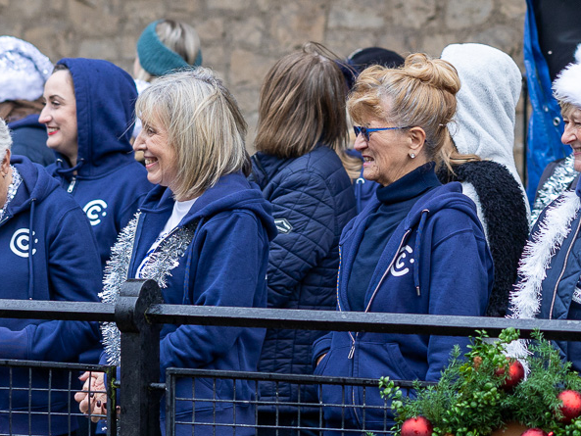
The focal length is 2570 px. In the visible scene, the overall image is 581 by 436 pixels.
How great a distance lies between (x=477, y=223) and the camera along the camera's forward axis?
20.3 ft

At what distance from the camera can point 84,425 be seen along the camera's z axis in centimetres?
696

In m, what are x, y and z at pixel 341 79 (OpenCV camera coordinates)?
(0.16, -0.43, 8.06)

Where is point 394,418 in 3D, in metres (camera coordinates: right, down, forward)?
(0.22, 0.42, 5.37)

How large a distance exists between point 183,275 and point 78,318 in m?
1.07

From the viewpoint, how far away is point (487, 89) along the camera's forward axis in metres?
7.75

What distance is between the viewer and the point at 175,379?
18.0ft

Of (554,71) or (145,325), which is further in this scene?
(554,71)

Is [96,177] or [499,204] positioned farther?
[96,177]

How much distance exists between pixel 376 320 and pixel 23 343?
192 centimetres

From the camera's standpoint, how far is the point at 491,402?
16.5ft

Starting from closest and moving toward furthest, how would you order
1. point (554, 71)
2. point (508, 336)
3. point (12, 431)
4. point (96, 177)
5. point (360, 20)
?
point (508, 336) < point (12, 431) < point (96, 177) < point (554, 71) < point (360, 20)

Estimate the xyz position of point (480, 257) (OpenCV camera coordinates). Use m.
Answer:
(0.45, 0.09, 6.13)

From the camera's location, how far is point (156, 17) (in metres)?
16.7

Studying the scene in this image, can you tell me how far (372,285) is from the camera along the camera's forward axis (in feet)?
20.5

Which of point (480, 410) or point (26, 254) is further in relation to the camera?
point (26, 254)

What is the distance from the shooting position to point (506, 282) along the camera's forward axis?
665cm

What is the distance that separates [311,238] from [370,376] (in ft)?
4.30

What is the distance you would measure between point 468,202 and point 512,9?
914 cm

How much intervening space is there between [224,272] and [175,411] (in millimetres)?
640

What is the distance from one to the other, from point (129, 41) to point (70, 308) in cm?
1150

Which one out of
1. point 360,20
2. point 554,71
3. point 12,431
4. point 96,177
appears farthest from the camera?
point 360,20

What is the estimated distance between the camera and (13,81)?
10.00 metres
